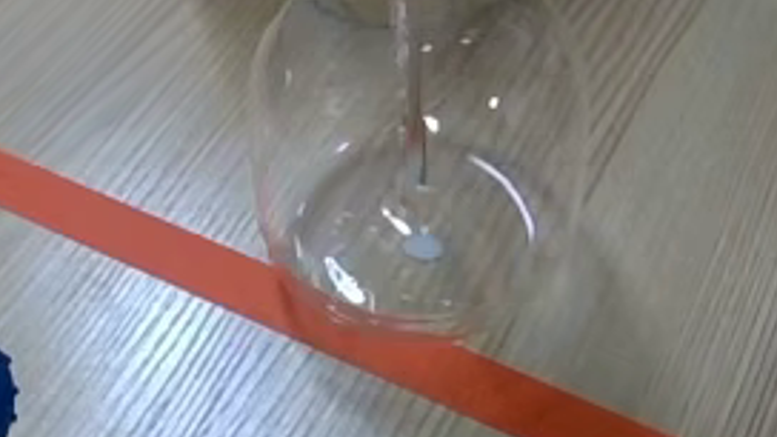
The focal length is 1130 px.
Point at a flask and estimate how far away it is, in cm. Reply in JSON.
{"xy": [412, 75], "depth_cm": 26.7}
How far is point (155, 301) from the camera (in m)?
0.34
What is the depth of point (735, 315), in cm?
32.5
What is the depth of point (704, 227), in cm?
34.2
